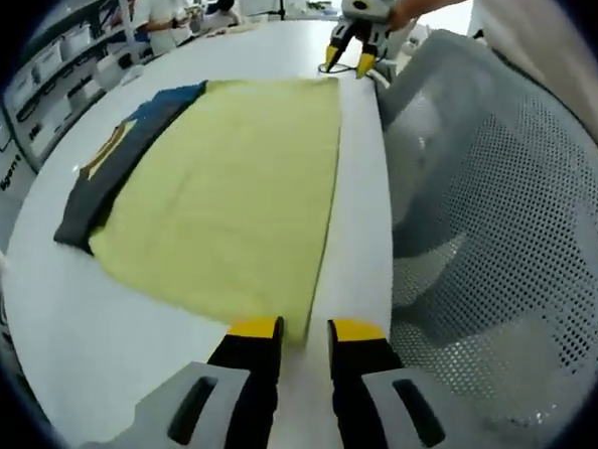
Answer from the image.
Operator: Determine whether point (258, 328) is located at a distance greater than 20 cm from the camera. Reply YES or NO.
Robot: NO
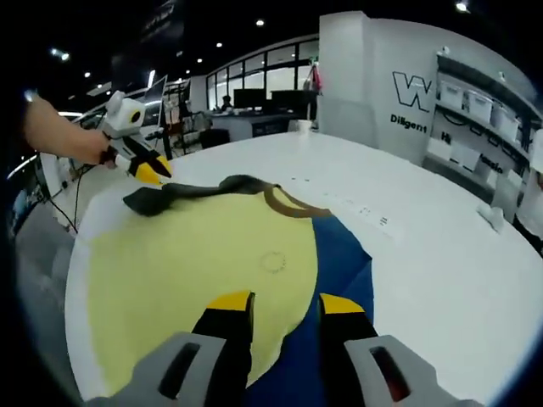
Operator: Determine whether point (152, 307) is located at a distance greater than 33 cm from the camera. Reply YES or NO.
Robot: NO
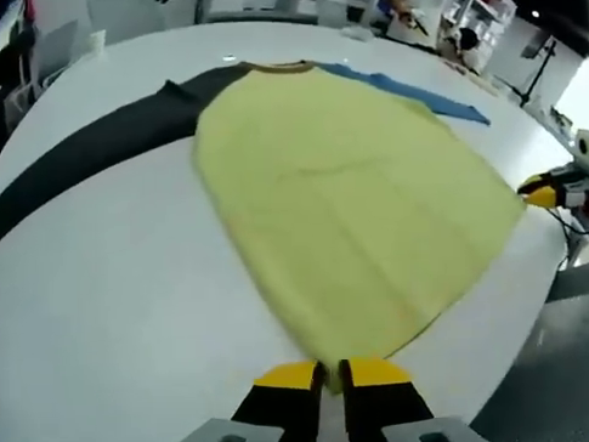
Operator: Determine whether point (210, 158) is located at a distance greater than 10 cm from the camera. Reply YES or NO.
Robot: YES
